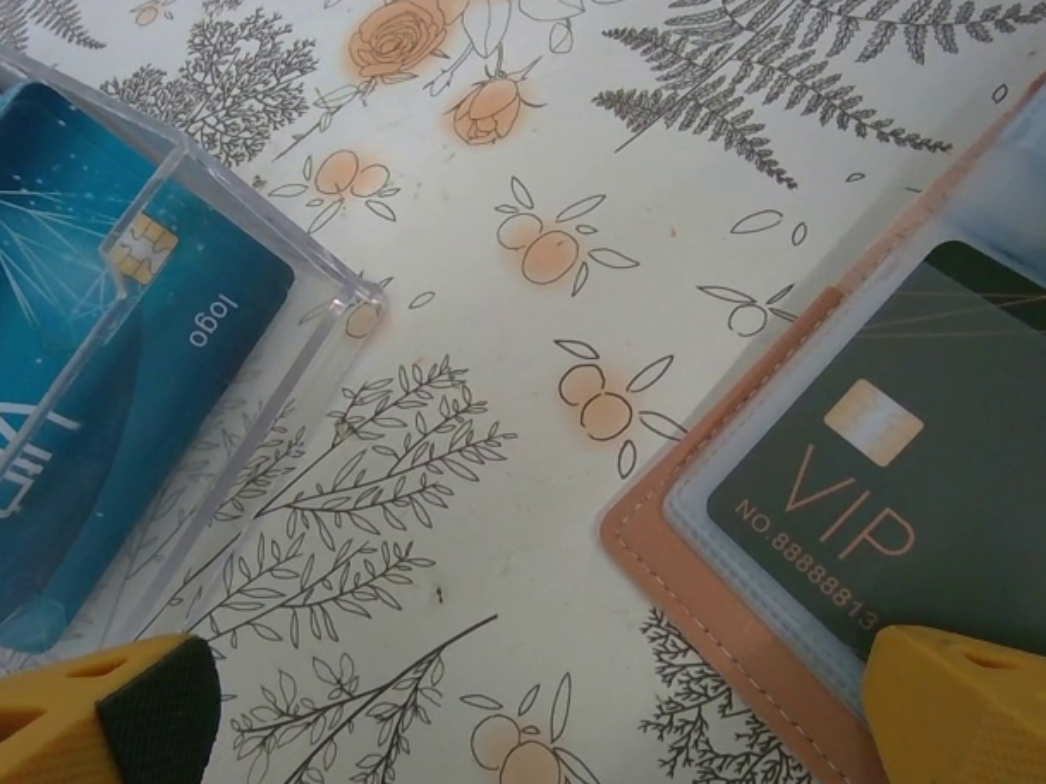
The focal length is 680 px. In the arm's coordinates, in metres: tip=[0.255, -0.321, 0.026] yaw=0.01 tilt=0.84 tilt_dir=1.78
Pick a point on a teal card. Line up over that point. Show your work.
Teal card: at (103, 380)
Spot straight below the gripper: (567, 667)
Offset right in the picture: about -0.081 m
Offset up in the picture: about 0.050 m
Picture right, in the arm's axes = (cos(yaw), sin(yaw)) = (cos(0.01), sin(0.01)) = (1.000, 0.010)
Picture up, in the arm's axes = (-sin(yaw), cos(yaw)) = (-0.010, 1.000)
Move = offset right * picture right + offset up * picture up = -0.081 * (1.000, 0.010) + 0.050 * (-0.010, 1.000) = (-0.082, 0.049) m
Target = tip + move = (0.255, -0.321) + (-0.082, 0.049) = (0.173, -0.272) m
Length of the move = sqrt((-0.082)^2 + 0.049^2) = 0.096 m
Lined up before the move (within 0.02 m)? 0.096 >= 0.02, so no
